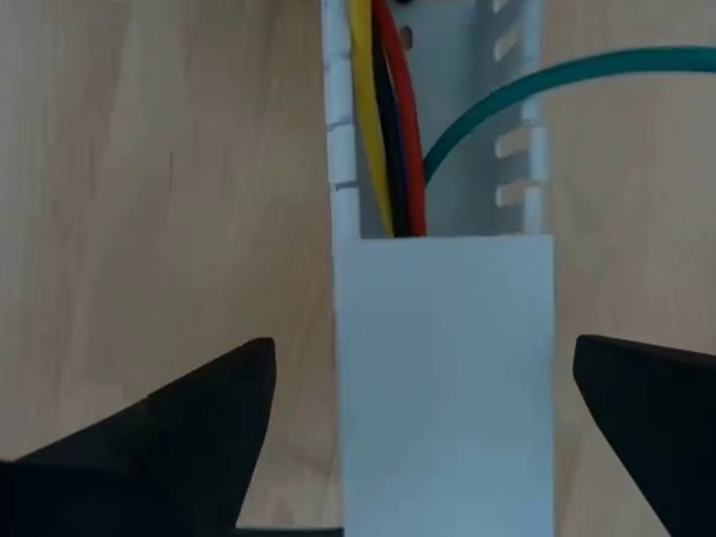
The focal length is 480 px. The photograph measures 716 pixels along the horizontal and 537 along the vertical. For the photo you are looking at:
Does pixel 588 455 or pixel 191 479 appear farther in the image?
pixel 588 455

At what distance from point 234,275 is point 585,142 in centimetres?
11.6

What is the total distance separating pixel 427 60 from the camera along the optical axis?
144mm

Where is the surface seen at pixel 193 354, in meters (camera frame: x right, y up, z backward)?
(-0.048, -0.025, -0.145)

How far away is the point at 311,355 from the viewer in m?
0.15

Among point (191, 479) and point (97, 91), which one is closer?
point (191, 479)

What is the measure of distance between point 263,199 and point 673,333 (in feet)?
0.46

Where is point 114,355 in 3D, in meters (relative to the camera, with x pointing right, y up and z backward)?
(-0.070, -0.025, -0.143)

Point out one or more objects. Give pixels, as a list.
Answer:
- cables (388, 121)
- white channel (445, 372)

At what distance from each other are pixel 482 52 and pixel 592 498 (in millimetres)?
147

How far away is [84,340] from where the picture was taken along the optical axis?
0.468ft

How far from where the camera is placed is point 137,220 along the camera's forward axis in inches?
5.57

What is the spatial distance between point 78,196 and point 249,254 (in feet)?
0.16

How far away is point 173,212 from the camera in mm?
142

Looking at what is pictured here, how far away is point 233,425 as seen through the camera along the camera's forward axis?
8.2 centimetres

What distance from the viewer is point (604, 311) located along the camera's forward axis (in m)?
0.15

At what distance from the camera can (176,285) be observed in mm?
143
